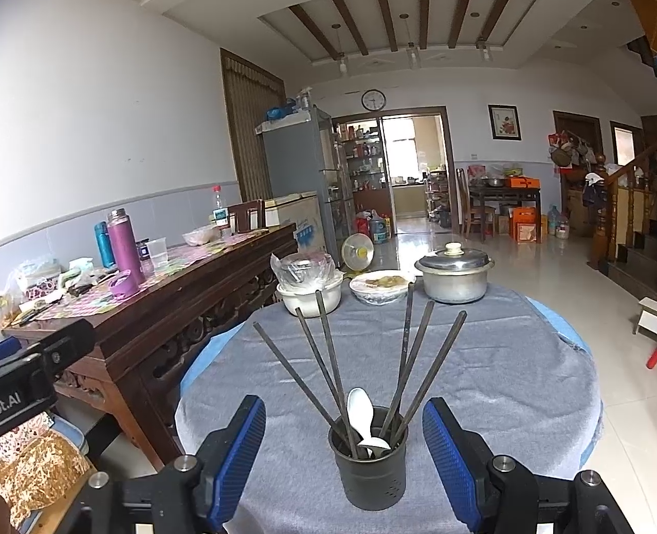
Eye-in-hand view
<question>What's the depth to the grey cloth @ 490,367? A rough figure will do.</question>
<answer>The camera is 495 millimetres from the grey cloth @ 490,367.</answer>
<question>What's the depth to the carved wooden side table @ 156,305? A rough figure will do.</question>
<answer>The camera is 614 millimetres from the carved wooden side table @ 156,305.</answer>
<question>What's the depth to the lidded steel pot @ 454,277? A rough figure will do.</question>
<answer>The camera is 755 millimetres from the lidded steel pot @ 454,277.</answer>
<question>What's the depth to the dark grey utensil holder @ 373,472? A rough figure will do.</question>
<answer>The camera is 252 millimetres from the dark grey utensil holder @ 373,472.</answer>
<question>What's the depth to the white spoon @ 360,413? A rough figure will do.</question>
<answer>The camera is 312 millimetres from the white spoon @ 360,413.</answer>
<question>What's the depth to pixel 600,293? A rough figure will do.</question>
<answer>The camera is 1924 millimetres from pixel 600,293.</answer>
